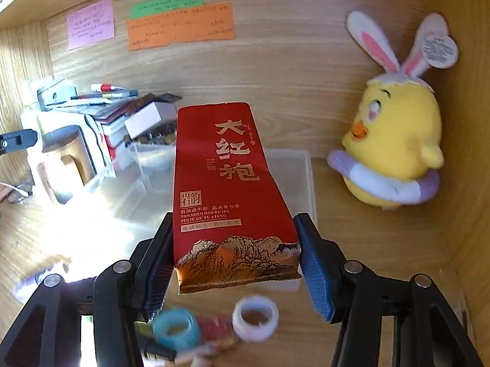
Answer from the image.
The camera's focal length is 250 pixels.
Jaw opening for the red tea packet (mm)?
52 mm

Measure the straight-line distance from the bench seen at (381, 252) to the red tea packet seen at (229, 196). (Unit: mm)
228 mm

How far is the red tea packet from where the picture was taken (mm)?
118 mm

